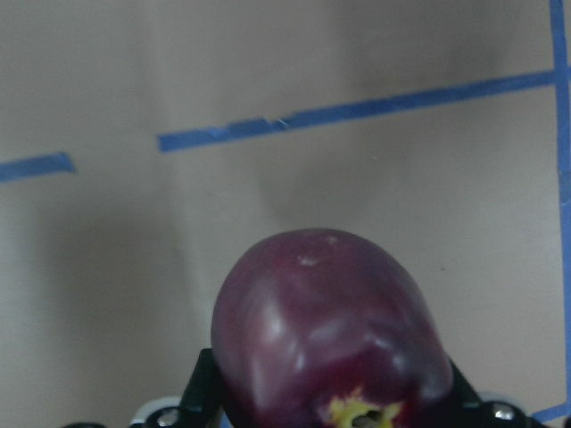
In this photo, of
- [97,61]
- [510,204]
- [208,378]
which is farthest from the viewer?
[510,204]

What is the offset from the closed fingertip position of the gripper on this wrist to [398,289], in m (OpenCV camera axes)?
(0.037, -0.024, 0.027)

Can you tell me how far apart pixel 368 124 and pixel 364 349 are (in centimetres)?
15.5

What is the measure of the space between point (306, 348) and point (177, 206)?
13.5 centimetres

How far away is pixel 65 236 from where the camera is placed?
0.737 feet

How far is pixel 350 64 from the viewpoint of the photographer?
0.238 meters

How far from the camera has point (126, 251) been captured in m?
0.232

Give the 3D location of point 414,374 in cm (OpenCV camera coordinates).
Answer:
(3.7, 4.7, 12.2)

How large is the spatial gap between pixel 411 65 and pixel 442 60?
0.066ft

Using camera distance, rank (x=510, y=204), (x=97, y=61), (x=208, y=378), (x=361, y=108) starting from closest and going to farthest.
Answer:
1. (x=208, y=378)
2. (x=97, y=61)
3. (x=361, y=108)
4. (x=510, y=204)

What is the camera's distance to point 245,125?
9.14 inches

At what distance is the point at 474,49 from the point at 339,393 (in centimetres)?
22.4

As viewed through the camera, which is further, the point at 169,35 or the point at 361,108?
the point at 361,108

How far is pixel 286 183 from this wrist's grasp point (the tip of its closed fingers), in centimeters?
11.2

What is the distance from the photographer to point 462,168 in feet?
0.853

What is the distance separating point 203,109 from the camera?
0.744ft

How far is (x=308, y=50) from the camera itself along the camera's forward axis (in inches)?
9.14

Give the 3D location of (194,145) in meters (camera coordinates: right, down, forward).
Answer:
(-0.051, -0.039, 0.229)

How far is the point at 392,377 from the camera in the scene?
12.1 cm

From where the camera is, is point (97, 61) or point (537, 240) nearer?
point (97, 61)

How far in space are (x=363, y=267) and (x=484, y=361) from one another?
7.54 inches

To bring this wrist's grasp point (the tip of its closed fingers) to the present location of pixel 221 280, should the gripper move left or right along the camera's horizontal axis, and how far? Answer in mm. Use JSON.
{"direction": "left", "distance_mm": 51}

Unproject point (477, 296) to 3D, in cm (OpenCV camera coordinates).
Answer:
(12.7, 5.4, 27.7)

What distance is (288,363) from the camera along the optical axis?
124mm

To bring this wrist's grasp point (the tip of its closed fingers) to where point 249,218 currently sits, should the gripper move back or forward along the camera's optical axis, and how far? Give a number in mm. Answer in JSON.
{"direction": "forward", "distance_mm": 80}

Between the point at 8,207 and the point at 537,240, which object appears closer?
the point at 8,207

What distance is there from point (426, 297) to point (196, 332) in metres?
0.147
